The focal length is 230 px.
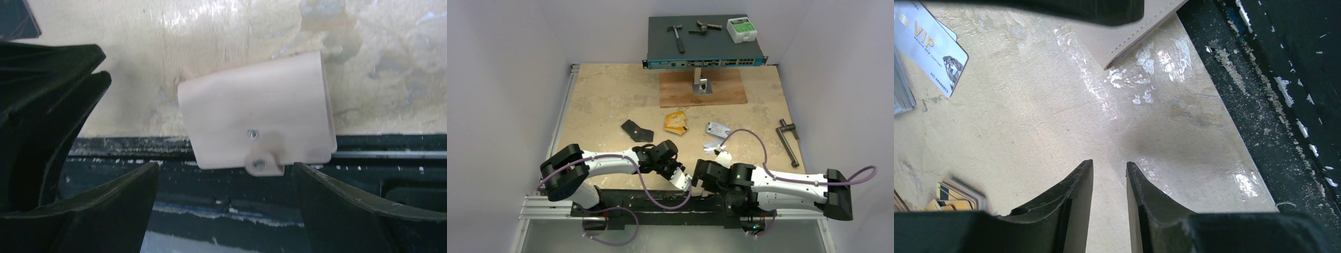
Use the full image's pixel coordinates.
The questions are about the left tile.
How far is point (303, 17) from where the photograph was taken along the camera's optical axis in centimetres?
14.0

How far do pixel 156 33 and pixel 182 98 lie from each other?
5.6 cm

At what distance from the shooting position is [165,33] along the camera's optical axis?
177 millimetres

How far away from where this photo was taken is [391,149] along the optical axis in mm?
157

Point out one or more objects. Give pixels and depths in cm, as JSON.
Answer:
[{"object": "closed tan card holder", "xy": [258, 113], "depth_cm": 16.2}, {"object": "table", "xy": [211, 32], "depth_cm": 16.4}]

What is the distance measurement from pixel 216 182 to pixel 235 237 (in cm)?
7.0

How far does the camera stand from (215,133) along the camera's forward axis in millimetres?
180

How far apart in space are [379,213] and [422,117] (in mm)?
113

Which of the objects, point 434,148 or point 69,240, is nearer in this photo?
point 69,240

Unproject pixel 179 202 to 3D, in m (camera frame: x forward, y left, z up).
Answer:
(0.257, 0.054, -0.083)

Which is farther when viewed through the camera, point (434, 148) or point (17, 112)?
point (434, 148)

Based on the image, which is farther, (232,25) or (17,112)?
(232,25)

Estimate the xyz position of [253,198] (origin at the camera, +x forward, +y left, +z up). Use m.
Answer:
(0.217, -0.025, -0.065)

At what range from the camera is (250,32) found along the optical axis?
0.155m

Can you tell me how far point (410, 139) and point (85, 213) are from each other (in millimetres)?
185

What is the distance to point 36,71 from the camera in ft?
0.454

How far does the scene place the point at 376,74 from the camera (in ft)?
0.461

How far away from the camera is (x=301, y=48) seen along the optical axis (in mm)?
149
